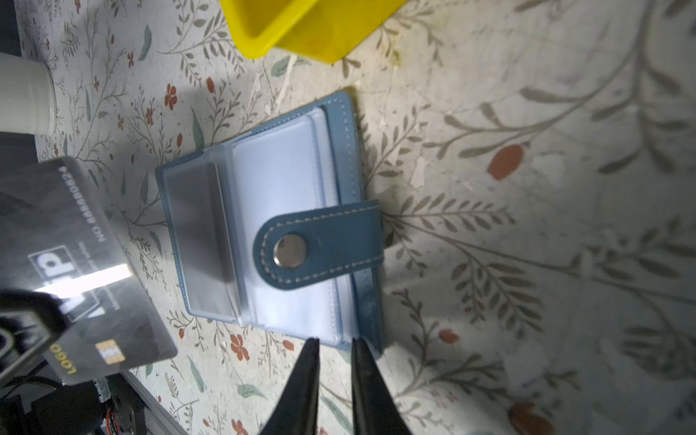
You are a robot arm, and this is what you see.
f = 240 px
Q: i need the depth for the held card
(A) 3 centimeters (B) 9 centimeters (C) 18 centimeters (D) 5 centimeters
A: (B)
Q: The snap strap — how wide is it in reality? No need to be exact.
A: 2 centimeters
Q: What is the true length of the snap strap, not its size in pixels?
(A) 6 centimeters (B) 4 centimeters
A: (B)
Q: Estimate the distance from the camera to the snap strap.
(A) 16 centimeters (B) 8 centimeters (C) 24 centimeters (D) 11 centimeters
A: (B)
